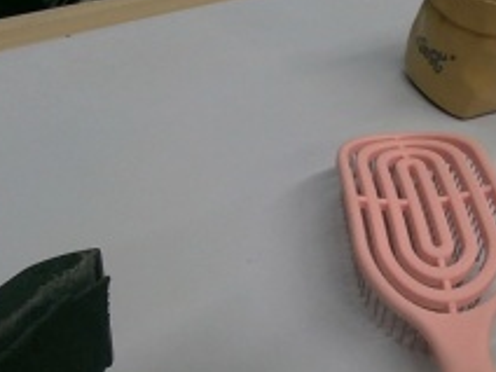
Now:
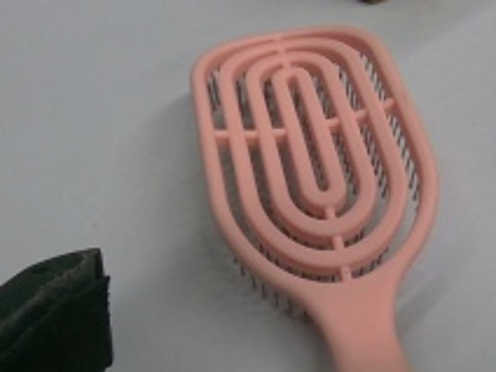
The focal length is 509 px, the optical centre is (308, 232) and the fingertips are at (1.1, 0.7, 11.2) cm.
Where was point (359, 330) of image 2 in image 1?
[463, 349]
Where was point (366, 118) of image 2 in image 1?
[469, 198]
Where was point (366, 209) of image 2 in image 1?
[468, 263]
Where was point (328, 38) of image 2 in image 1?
[437, 140]
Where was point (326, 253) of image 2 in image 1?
[438, 292]
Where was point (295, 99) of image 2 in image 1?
[414, 180]
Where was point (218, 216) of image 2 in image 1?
[360, 255]
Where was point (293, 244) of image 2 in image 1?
[414, 282]
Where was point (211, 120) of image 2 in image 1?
[354, 187]
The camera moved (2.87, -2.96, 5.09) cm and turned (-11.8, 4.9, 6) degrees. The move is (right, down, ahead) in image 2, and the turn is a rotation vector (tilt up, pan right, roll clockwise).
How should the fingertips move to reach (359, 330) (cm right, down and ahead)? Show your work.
Same point in image 1: (463, 349)
Lens distortion: small
Without the rotation = (463, 349) rotated by (11.8, -4.9, -6) degrees = (419, 227)
Parallax in y = 227 − 330 = -103 px
Pixels from centre = 227 − 232 = -5 px
Depth = (focal length × move down − pixels from centre × move ahead) ÷ parallax = (509 × (-2.96) − (-5) × 5.09) ÷ (-103) = (-1506.64 − (-25.45)) ÷ (-103) = -1481.19 ÷ (-103) = 14.4 cm
Right of the camera = (x − centre x) × depth ÷ focal length = (359 − 308) × 14.4 ÷ 509 = 1.4 cm
Down from the camera = (y − centre y) × depth ÷ focal length = (330 − 232) × 14.4 ÷ 509 = 2.8 cm
Offset = (right, down, depth) − fingertips = (1.4, 2.8, 14.4) − (1.1, 0.7, 11.2) = (0.3, 2.1, 3.2) cm
Is that point where the fingertips would close? no
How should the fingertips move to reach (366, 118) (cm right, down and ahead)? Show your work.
Same point in image 1: (469, 198)
Lens distortion: small
Without the rotation = (469, 198) rotated by (11.8, -4.9, -6) degrees = (417, 77)
Parallax in x = 417 − 366 = 51 px
Pixels from centre = 417 − 308 = 109 px
Depth = (focal length × move right − pixels from centre × move ahead) ÷ parallax = (509 × 2.87 − 109 × 5.09) ÷ 51 = (1460.83 − 554.81) ÷ 51 = 906.02 ÷ 51 = 17.8 cm
Right of the camera = (x − centre x) × depth ÷ focal length = (366 − 308) × 17.8 ÷ 509 = 2.0 cm
Down from the camera = (y − centre y) × depth ÷ focal length = (118 − 232) × 17.8 ÷ 509 = -4.0 cm
Offset = (right, down, depth) − fingertips = (2.0, -4.0, 17.8) − (1.1, 0.7, 11.2) = (0.9, -4.7, 6.6) cm
Is that point where the fingertips would close? no
